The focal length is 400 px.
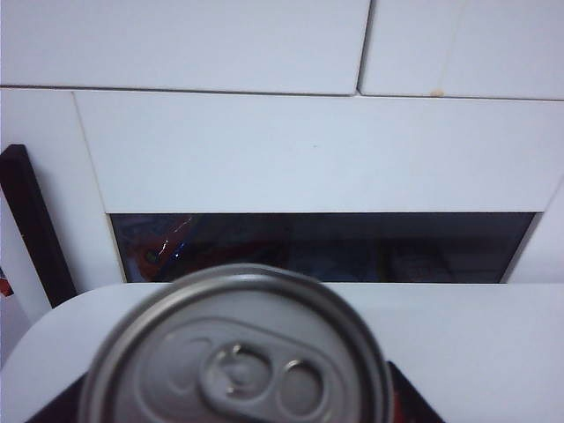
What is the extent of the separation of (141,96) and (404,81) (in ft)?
0.399

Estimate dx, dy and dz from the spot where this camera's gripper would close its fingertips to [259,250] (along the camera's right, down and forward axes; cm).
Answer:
(-0.8, -1.2, 15.5)

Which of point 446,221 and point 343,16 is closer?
point 343,16

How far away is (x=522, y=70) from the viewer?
0.189m

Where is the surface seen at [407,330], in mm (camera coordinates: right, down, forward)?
(68, 68, 227)

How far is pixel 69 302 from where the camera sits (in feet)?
0.738

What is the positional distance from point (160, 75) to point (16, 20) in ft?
0.192

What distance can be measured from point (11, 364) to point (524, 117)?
281 millimetres

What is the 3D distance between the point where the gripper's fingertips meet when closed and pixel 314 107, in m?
0.131

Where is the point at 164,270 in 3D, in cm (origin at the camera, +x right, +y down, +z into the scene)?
(-7.7, 3.8, 25.1)

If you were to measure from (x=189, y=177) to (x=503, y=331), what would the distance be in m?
0.197

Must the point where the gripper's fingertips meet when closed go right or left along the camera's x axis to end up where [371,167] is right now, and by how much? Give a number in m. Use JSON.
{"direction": "right", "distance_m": 0.054}

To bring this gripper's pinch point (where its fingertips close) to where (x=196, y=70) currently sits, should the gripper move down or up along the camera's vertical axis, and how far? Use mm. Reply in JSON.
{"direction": "up", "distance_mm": 99}

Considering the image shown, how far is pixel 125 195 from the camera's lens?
0.699 feet

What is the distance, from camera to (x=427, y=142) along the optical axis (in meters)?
0.208

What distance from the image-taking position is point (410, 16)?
6.75 inches

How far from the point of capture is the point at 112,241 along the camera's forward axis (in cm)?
23.0

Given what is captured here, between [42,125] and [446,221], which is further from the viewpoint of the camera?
[446,221]

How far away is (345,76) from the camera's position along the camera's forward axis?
0.184 m

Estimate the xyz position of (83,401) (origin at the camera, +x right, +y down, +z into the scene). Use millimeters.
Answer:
(-39, 37, 77)

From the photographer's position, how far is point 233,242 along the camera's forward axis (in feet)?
0.802

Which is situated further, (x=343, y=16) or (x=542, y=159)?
(x=542, y=159)

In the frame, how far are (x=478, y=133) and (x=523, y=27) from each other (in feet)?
0.168

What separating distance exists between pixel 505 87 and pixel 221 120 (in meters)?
0.137

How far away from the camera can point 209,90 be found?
0.602 feet
